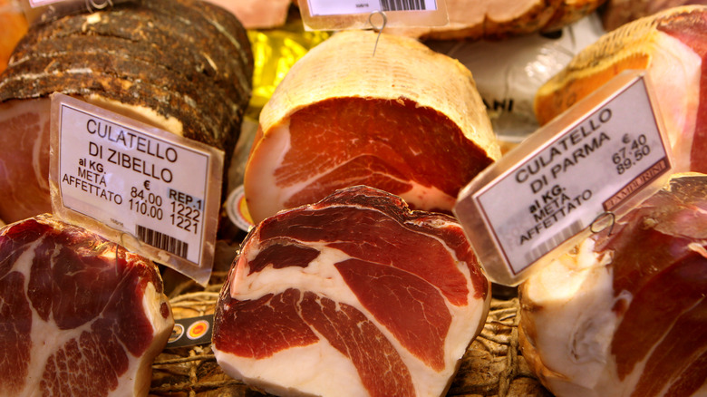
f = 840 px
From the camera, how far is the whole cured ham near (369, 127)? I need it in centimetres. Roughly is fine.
Its depth is about 54 centimetres.
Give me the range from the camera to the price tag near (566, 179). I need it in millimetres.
Roughly 431 millimetres.
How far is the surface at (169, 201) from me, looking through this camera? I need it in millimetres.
Depth: 477 millimetres.
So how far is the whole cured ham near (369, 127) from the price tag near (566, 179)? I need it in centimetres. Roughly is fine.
It's about 15 centimetres.
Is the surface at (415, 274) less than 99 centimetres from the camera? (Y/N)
Y.
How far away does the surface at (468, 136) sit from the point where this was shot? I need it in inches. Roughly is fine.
Looks like 21 inches.
